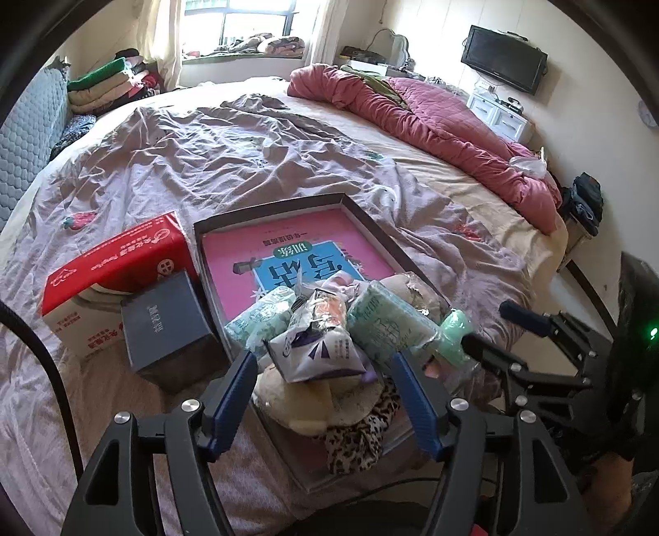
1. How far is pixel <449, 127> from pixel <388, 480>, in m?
0.928 m
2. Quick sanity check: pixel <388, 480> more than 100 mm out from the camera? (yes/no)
yes
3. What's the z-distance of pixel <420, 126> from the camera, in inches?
About 26.7 in.
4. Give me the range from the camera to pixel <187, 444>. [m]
The camera is 0.054 m from pixel <187, 444>.
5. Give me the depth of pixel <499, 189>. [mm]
It's about 600 mm away.
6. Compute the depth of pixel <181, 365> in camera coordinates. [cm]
Close to 16.9 cm.
